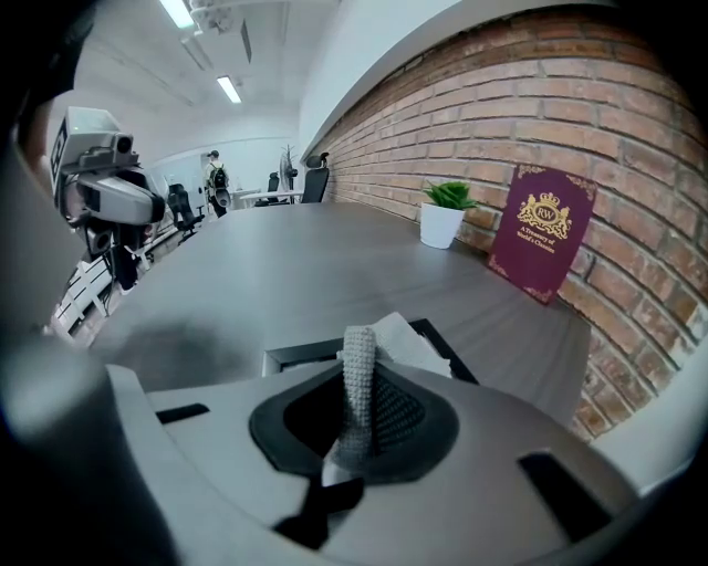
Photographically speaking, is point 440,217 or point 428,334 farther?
point 440,217

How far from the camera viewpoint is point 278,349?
13.0cm

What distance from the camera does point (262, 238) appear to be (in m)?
0.39

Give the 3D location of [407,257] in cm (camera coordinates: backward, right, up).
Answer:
(-32.7, 9.8, 4.5)

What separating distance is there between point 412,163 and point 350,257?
0.55 meters

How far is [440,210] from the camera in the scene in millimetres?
330

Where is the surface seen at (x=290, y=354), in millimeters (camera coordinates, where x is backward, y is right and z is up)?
(-126, -57, -62)

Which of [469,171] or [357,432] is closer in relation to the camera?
[357,432]

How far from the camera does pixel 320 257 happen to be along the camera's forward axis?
1.002 ft

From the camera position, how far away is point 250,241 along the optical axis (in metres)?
0.37

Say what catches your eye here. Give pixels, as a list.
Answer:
- cloth (409, 343)

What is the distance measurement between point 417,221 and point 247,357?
65.9 cm

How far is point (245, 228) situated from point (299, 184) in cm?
430.4

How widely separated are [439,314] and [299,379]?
0.17m

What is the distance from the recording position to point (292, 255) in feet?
1.00

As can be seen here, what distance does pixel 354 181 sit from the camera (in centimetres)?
111.6

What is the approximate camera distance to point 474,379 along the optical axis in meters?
0.12

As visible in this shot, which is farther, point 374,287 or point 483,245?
point 483,245
